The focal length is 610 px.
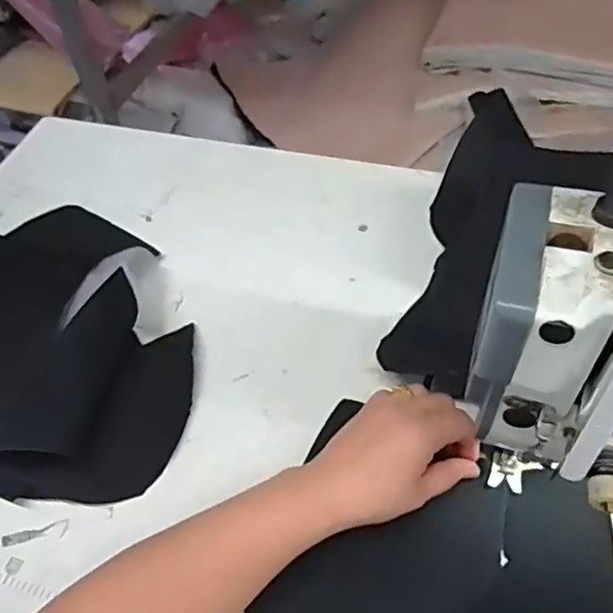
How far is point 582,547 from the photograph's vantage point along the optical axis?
1.294 feet

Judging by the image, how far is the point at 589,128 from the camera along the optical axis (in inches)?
55.31

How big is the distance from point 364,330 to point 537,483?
0.182 meters

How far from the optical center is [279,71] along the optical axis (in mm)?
1814

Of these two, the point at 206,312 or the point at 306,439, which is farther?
the point at 206,312

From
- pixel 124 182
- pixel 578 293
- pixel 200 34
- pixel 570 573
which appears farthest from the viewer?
pixel 200 34

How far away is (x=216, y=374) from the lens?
0.499 metres

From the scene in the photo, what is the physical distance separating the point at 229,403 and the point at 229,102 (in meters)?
1.387

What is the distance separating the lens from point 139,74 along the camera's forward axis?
3.694ft

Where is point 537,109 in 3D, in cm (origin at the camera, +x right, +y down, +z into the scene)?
(52.7, -44.6, 143.1)

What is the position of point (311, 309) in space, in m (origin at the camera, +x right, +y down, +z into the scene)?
(0.005, 0.003, 0.546)

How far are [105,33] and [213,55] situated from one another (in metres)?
0.719

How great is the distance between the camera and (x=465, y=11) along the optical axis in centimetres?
159.6

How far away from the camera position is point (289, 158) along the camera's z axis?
0.694 metres

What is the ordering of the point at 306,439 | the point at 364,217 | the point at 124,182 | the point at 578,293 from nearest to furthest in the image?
the point at 578,293 < the point at 306,439 < the point at 364,217 < the point at 124,182

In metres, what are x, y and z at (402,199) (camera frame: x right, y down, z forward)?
(0.097, -0.106, 0.622)

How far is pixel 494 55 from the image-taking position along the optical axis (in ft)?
4.682

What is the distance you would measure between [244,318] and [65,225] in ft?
0.726

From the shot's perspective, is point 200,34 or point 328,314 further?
point 200,34

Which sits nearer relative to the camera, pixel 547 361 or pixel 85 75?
pixel 547 361

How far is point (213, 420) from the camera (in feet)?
1.564

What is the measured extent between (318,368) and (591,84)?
118.7 cm

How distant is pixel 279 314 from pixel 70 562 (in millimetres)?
256
